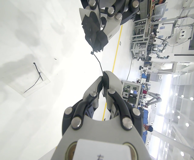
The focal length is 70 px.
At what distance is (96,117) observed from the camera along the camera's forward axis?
6.624ft

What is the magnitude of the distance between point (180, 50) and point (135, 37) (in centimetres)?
317.8

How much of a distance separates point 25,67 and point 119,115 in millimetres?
374

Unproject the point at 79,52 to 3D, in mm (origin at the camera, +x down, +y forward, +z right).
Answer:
(-144, 441, -154)

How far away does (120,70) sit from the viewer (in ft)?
9.889

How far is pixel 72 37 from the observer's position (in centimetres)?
38.7

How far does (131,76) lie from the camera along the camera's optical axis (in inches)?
178.92

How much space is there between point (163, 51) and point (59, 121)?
442.7 cm

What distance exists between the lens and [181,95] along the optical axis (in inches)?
170.80

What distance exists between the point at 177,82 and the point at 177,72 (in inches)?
26.48

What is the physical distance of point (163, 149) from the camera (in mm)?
4227

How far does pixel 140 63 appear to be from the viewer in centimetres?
594.5

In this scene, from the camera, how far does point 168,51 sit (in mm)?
4465

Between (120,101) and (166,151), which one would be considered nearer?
(120,101)

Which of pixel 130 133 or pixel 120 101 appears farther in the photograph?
pixel 120 101

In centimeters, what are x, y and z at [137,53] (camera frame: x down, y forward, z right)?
(-129.5, 409.2, 212.9)

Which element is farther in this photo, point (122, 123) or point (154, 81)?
point (154, 81)
